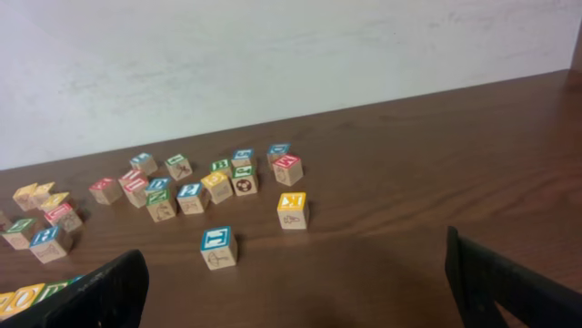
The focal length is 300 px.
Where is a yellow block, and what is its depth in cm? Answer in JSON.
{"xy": [293, 210], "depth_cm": 33.1}
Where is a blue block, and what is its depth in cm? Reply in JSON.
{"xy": [218, 242], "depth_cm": 30.5}
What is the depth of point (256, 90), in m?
0.588
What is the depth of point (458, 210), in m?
0.325
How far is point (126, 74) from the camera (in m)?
0.567
